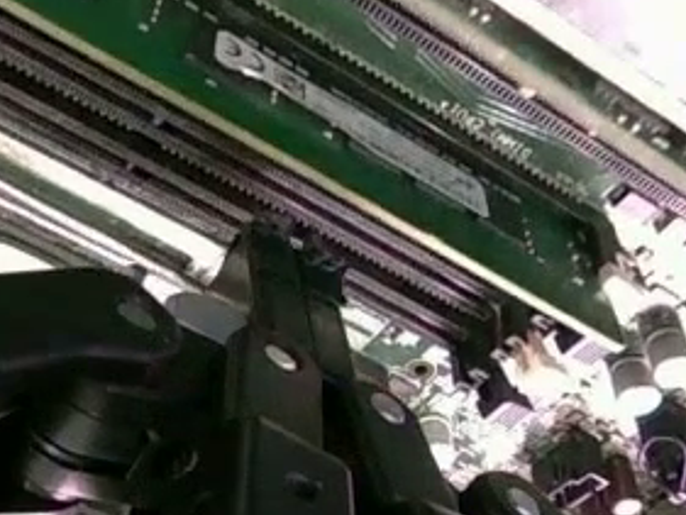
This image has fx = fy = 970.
Please tell me the depth of the spot at pixel (350, 506) as seen from the camera.
1: 9.2 centimetres
2: 5.4 centimetres
3: 3.1 centimetres
Answer:
1
Please report the distance between the lens and the spot at pixel (255, 45).
1: 45.2 centimetres
2: 25.5 centimetres
3: 14.4 centimetres
Answer:
3
Estimate the distance from the camera to the spot at pixel (89, 486).
1: 26.8 centimetres
2: 43.0 centimetres
3: 16.7 centimetres
4: 10.4 centimetres
Answer:
4
What's the distance between the spot at pixel (93, 472) and the spot at pixel (350, 506)?
1: 5.1 centimetres
2: 8.4 centimetres
3: 1.9 centimetres
4: 3.1 centimetres
Answer:
4
What depth would a depth sensor at the camera report for the spot at pixel (8, 35)?
1: 9.3 centimetres
2: 14.7 centimetres
Answer:
2
Depth of the spot at pixel (84, 294) from the viewer?
1: 23.3 centimetres
2: 11.0 centimetres
Answer:
2
Depth of the spot at pixel (465, 433) from the viewer?
1: 21.0 centimetres
2: 45.4 centimetres
3: 98.0 centimetres
4: 9.7 centimetres
Answer:
1
